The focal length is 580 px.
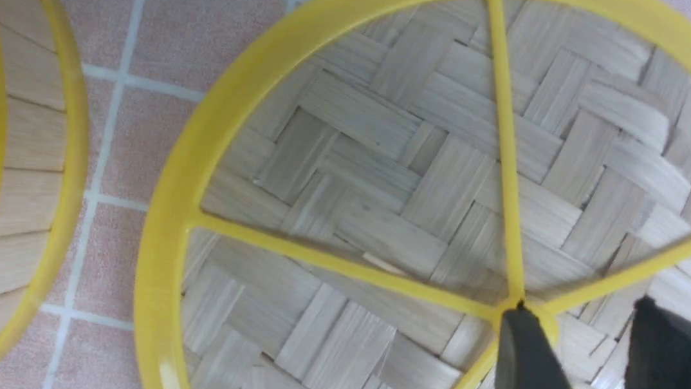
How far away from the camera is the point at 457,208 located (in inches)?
6.64

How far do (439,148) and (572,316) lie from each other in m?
0.06

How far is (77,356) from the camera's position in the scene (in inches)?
7.75

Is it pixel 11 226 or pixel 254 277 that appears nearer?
pixel 11 226

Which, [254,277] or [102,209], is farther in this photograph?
[102,209]

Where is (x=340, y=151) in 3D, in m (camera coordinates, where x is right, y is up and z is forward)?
(-0.002, 0.013, 0.176)

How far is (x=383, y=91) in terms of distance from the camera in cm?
17.7

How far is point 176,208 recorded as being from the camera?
0.18 meters

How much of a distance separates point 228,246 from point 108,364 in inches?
2.48

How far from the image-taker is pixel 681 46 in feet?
0.61

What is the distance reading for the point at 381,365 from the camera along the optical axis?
0.559 feet

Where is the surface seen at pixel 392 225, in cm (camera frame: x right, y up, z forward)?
(1.4, -0.9, 17.0)

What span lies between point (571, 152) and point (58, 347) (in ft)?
0.58

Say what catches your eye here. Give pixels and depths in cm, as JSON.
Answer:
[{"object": "basket wall", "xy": [16, 163], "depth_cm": 15.0}, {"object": "lid", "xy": [383, 163], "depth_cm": 17.3}]

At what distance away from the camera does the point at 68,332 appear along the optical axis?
197 millimetres

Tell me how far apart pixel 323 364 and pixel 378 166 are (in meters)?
0.06

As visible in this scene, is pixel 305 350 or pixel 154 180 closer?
pixel 305 350

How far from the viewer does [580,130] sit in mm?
175
